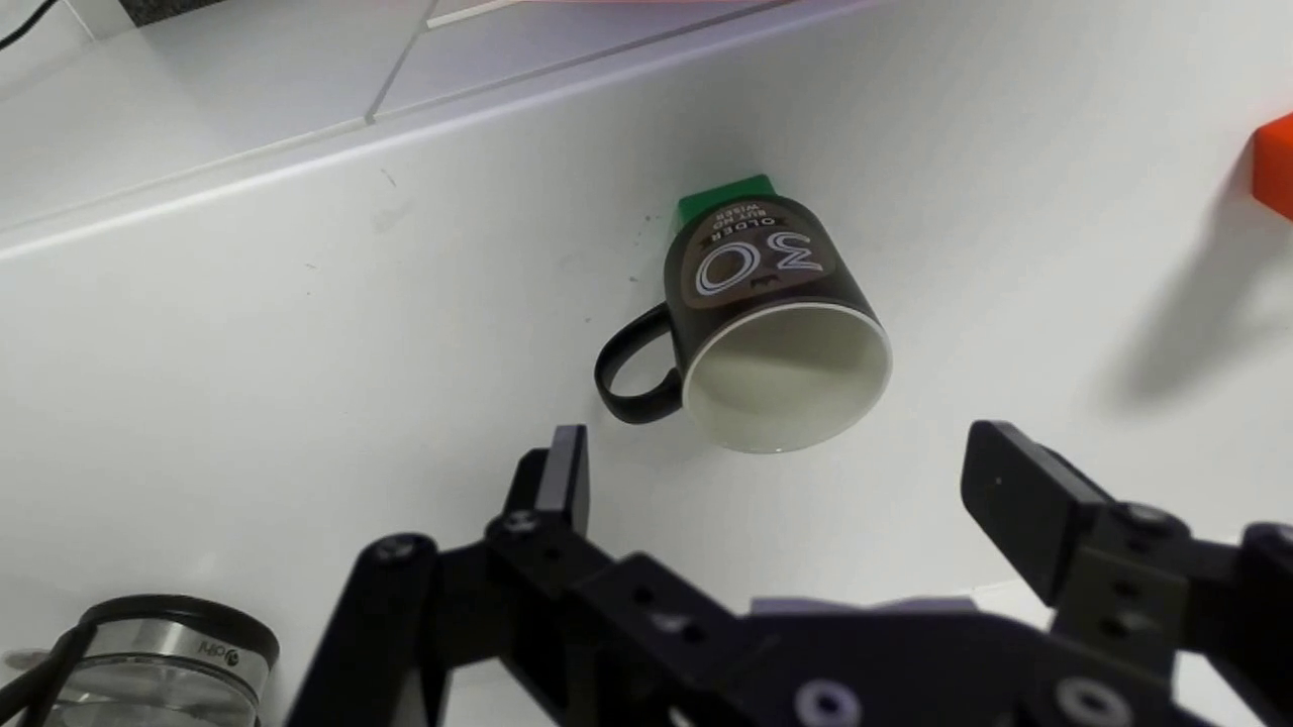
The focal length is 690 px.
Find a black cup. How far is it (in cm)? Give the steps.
Pixel: (805, 370)
Edges: (665, 282), (865, 413)
Size in pixels = √((865 − 665)² + (413 − 282)²) = 239 px
Real size ≈ 11.1 cm
Depth = focal length × real size / size in pixels = 690 × 11.1 / 239 = 32.0 cm
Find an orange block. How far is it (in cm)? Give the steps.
Pixel: (1273, 144)
Edges: (1272, 122), (1272, 208)
Size in pixels = 208 − 122 = 86 px
Real size ≈ 4.9 cm
Depth = focal length × real size / size in pixels = 690 × 4.9 / 86 = 39.3 cm
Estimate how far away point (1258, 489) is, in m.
0.602
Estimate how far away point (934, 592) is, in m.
0.674
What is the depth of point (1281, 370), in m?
0.506
